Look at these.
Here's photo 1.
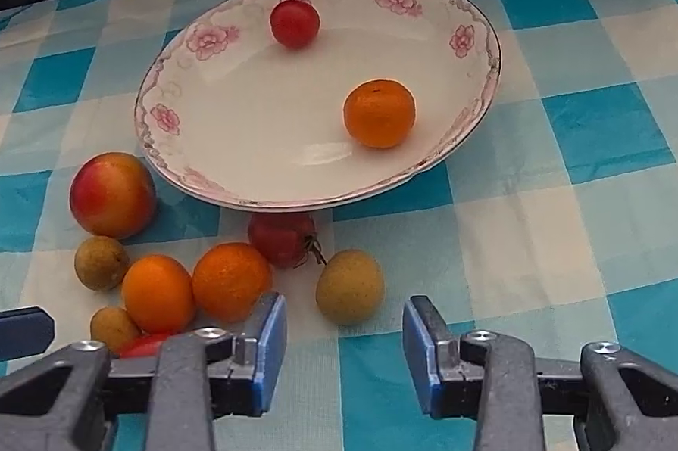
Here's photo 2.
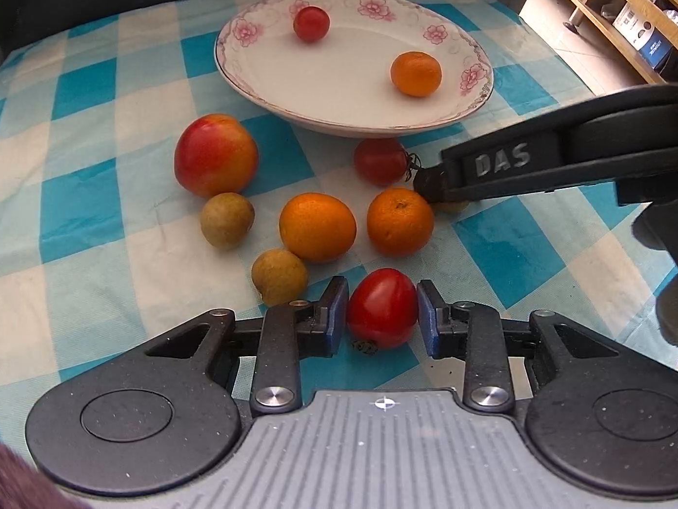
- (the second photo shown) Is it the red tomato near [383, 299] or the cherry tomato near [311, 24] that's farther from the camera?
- the cherry tomato
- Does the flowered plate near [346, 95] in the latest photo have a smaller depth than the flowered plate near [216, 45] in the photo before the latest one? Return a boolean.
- true
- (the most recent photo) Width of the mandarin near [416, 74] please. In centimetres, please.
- 3.3 centimeters
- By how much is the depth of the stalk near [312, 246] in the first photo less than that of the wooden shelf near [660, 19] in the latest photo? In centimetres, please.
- 51.7 centimeters
